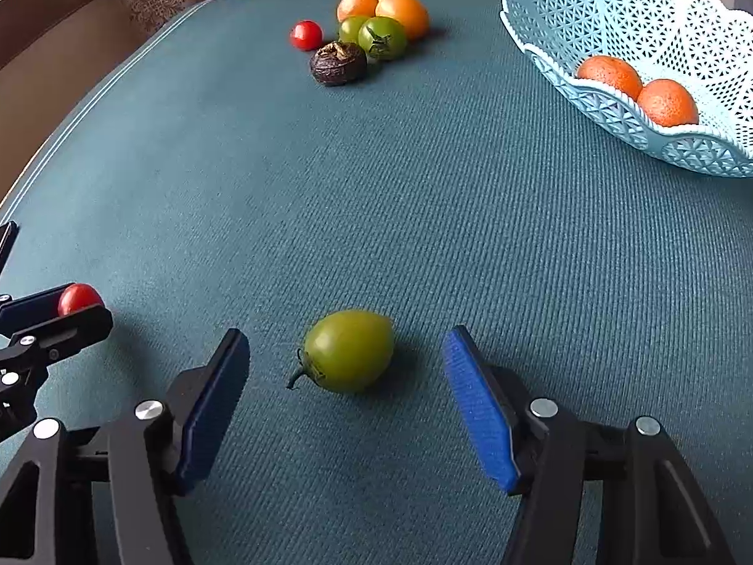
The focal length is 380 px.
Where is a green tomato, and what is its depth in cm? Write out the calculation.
Location: (348, 347)
Edges: (302, 347), (391, 354)
Apparent span = √((391 - 302)² + (354 - 347)²) = 89 px
Actual span ≈ 2.9 cm
Distance from the camera = focal length · actual span / apparent span = 380 · 2.9 / 89 = 12.4 cm
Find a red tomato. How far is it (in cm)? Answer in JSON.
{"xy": [81, 295], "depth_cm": 15.2}
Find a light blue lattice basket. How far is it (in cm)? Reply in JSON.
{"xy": [601, 14], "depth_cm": 19.5}
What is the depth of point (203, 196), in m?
0.212
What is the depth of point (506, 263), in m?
0.142
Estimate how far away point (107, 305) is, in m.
0.183
